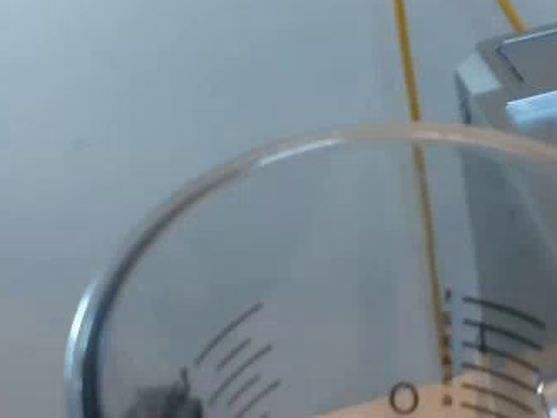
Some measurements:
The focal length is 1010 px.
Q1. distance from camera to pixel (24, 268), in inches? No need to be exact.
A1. 47 inches or so.

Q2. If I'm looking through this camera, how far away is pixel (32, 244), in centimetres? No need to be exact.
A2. Its depth is about 117 centimetres.

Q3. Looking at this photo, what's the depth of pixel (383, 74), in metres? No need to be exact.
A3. Roughly 1.09 metres.

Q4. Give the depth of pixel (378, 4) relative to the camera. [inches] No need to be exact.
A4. Maybe 42 inches.

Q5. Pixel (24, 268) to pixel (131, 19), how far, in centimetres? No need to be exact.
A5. Straight line: 32 centimetres.

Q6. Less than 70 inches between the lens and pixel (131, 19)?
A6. Yep

